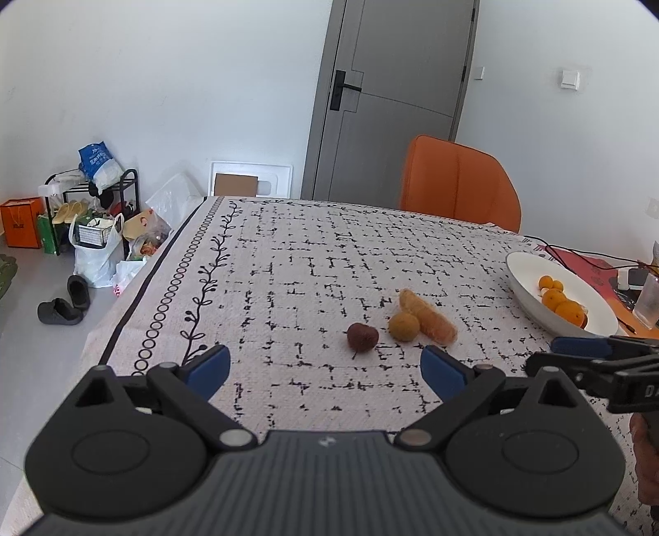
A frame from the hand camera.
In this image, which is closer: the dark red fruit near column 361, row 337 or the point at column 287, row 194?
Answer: The dark red fruit near column 361, row 337.
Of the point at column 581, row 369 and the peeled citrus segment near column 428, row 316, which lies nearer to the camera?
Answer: The point at column 581, row 369.
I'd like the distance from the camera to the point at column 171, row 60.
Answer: 47.3 in.
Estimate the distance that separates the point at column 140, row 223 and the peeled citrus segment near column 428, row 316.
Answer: 64.3 in.
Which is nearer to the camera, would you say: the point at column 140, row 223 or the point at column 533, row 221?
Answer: The point at column 533, row 221.
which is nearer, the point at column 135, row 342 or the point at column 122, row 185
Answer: The point at column 135, row 342.
